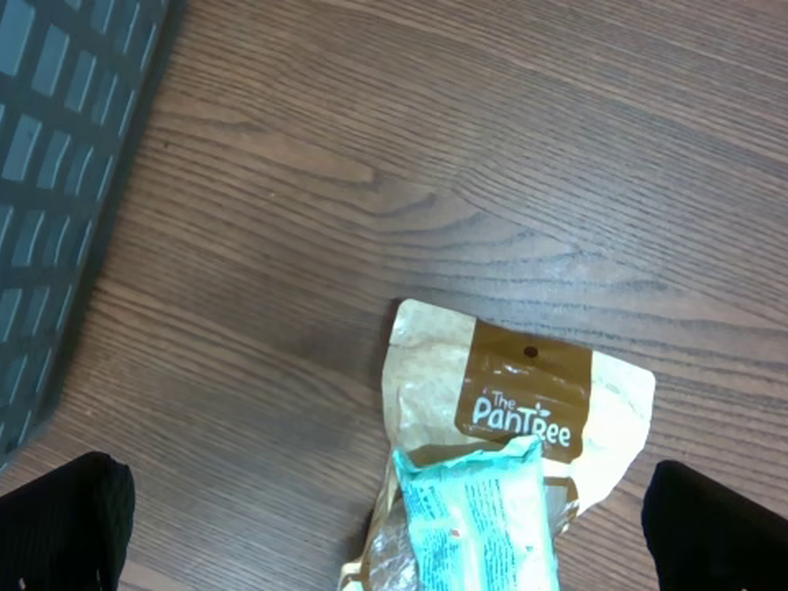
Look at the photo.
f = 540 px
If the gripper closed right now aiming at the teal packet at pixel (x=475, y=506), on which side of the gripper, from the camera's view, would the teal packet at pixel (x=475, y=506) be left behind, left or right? right
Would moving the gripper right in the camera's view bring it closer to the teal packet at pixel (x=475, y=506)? yes
